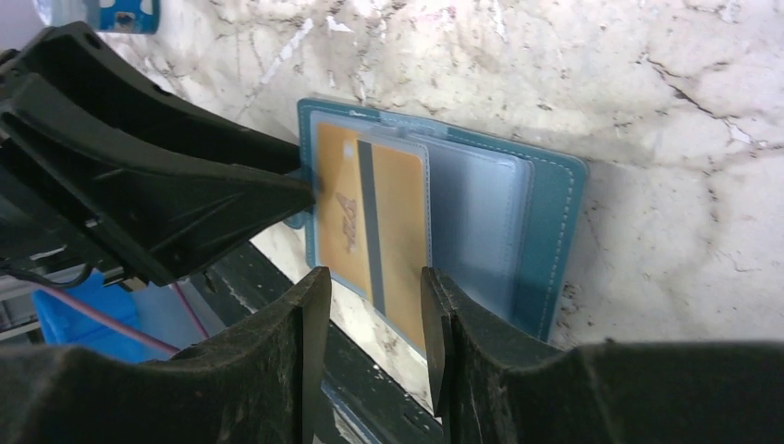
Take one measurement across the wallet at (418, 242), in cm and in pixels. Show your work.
Physical span ≈ 9.5 cm
Edges: (398, 331), (446, 124)
Span in pixels = √((446 - 398)² + (331 - 124)²) = 212 px
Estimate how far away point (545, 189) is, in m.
0.13
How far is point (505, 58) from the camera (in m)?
0.14
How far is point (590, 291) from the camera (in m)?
0.14
